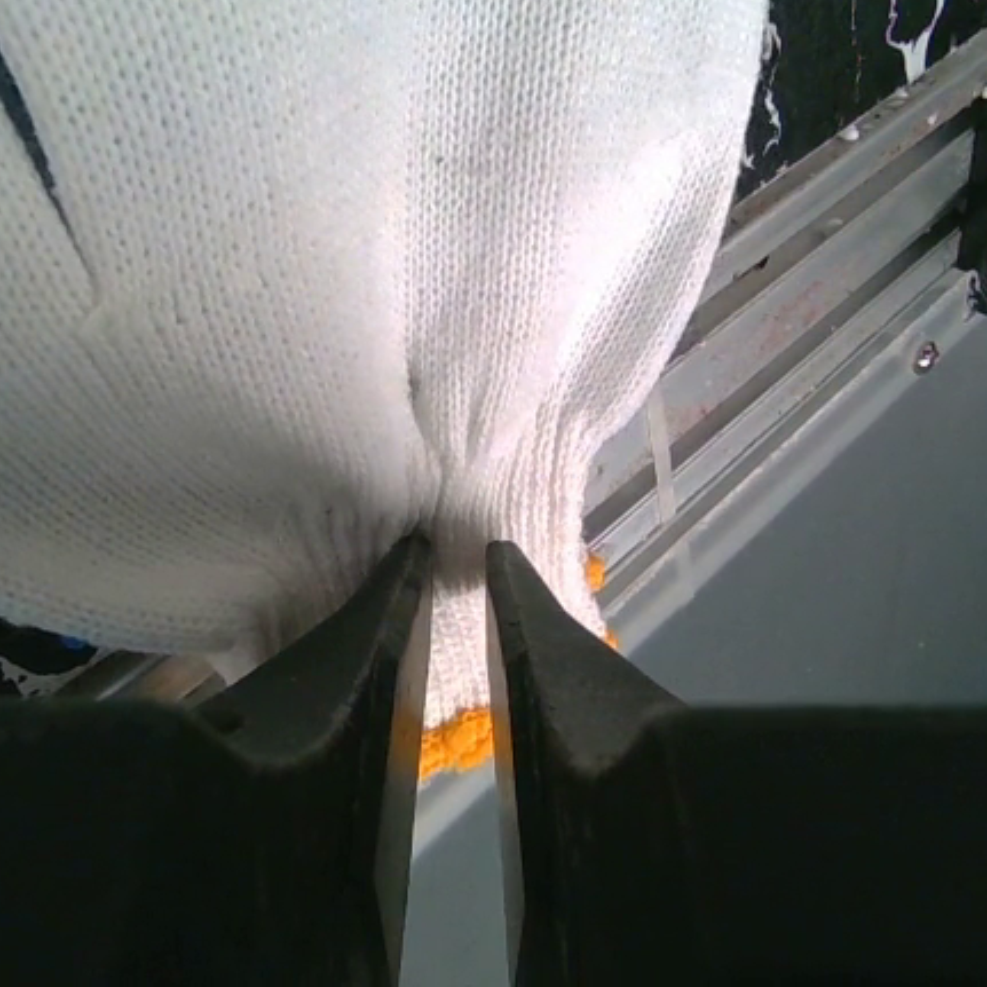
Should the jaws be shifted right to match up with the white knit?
no

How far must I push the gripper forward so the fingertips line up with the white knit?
Roughly 8 mm ahead of the tips.

